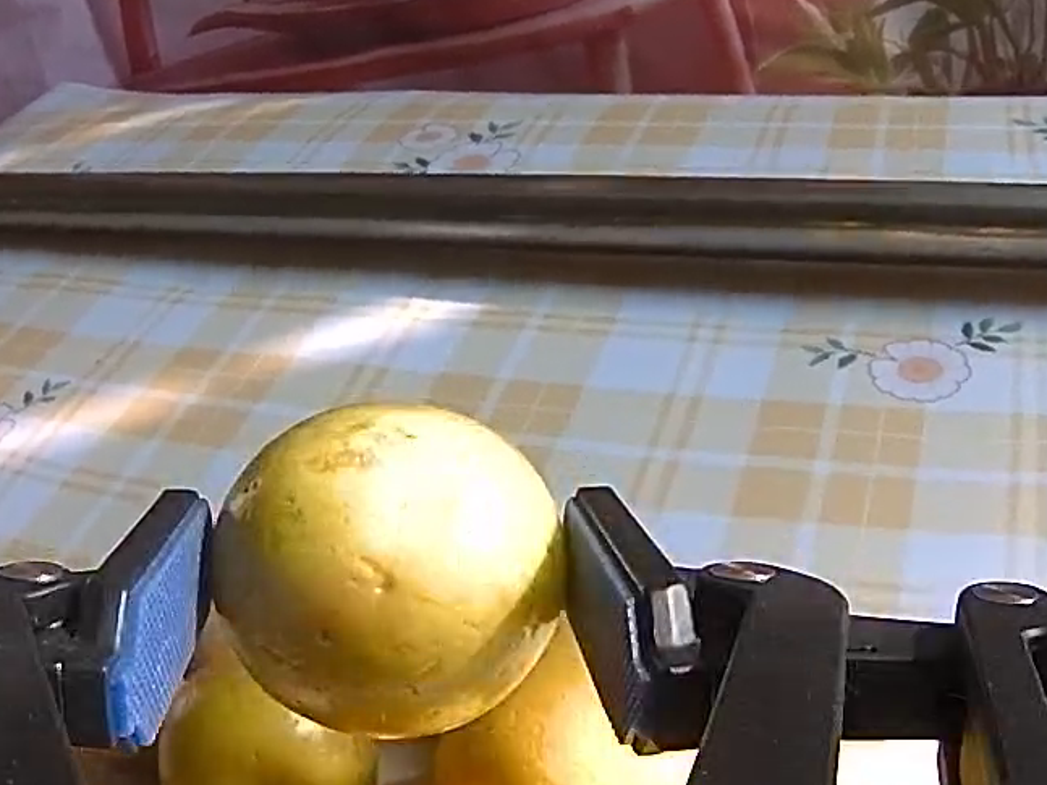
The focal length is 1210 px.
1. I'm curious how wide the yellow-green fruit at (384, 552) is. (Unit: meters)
0.039 meters
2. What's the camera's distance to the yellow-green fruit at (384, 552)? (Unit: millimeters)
125 millimeters
